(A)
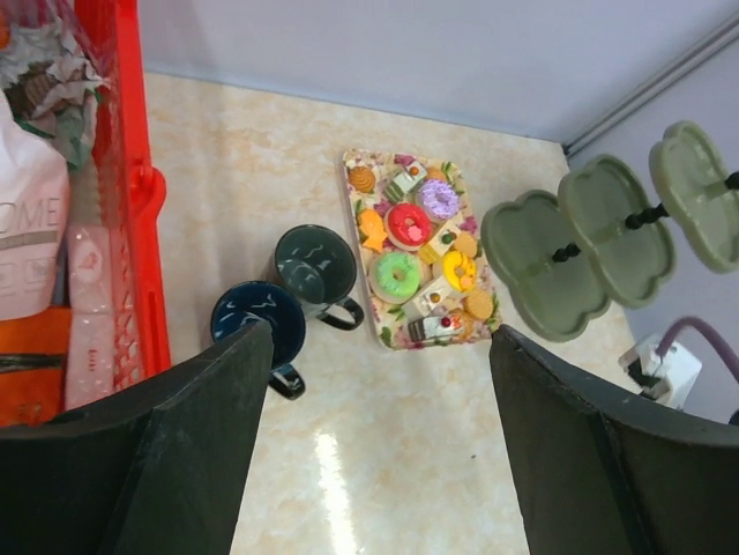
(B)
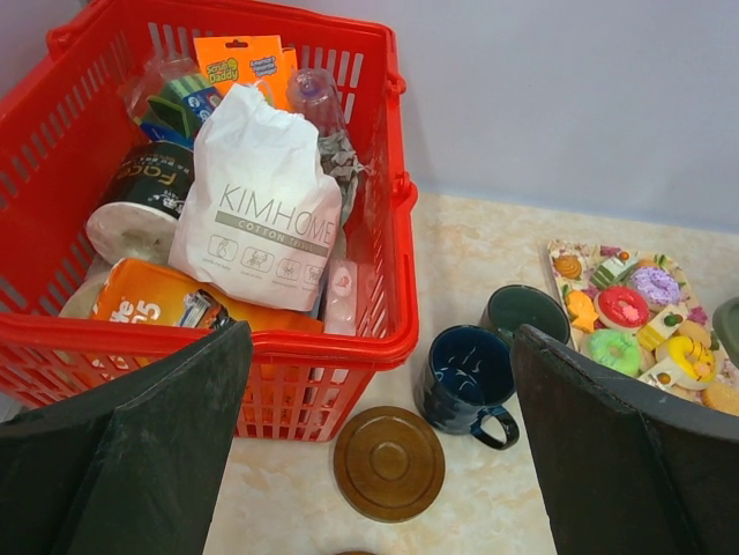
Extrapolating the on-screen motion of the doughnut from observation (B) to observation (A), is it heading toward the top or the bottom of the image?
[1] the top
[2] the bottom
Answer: [1]
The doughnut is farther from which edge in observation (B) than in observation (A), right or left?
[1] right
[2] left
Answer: [2]
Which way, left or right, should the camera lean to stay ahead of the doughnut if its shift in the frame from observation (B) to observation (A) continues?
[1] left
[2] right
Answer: [1]
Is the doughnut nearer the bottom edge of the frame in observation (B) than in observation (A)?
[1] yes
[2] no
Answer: [1]
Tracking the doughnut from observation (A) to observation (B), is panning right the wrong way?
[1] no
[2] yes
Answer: [1]
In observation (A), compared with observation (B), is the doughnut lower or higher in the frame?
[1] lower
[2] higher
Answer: [2]
